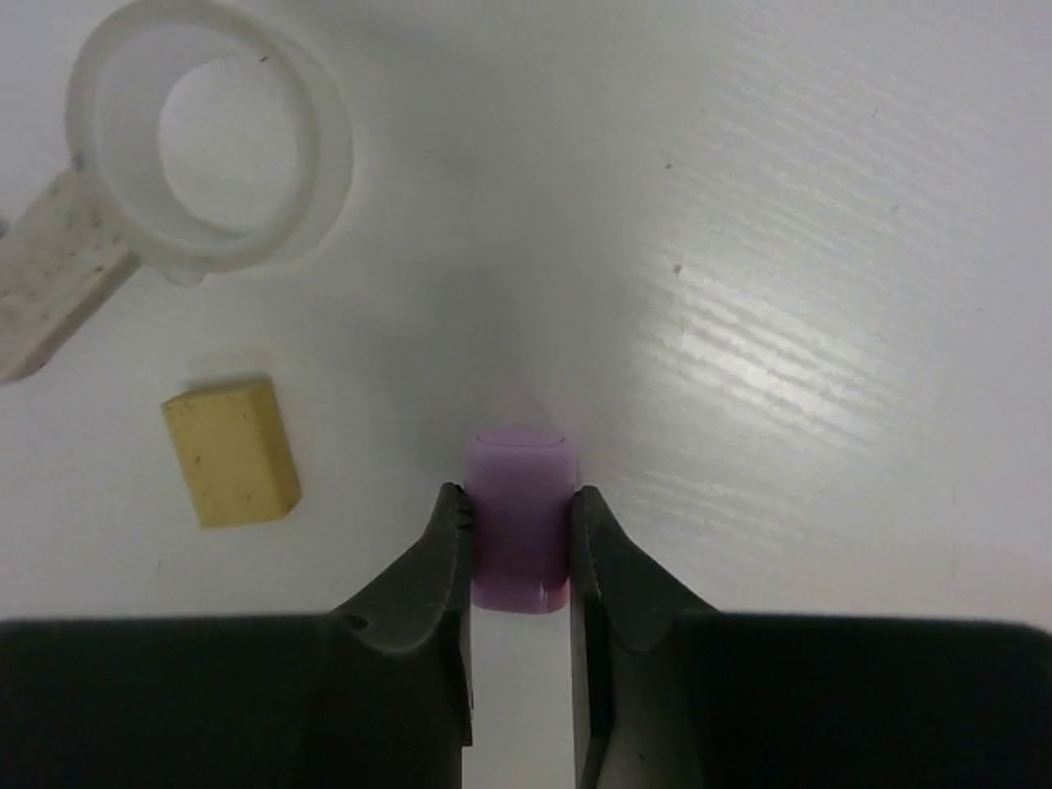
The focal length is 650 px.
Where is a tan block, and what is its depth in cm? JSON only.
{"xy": [232, 449], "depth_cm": 14.6}
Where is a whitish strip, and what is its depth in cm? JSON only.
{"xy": [58, 272], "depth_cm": 13.8}
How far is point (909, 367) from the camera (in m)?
0.145
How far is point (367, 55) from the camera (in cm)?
13.3
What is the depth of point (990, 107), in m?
0.130
